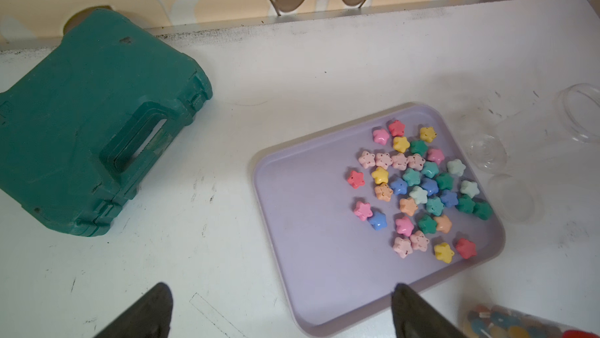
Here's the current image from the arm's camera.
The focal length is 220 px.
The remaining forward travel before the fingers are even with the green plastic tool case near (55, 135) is 7.1 in.
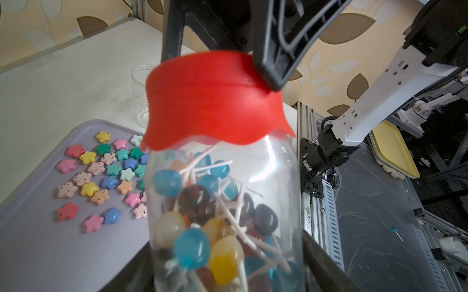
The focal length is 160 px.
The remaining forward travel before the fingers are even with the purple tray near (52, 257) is 2.9 in.
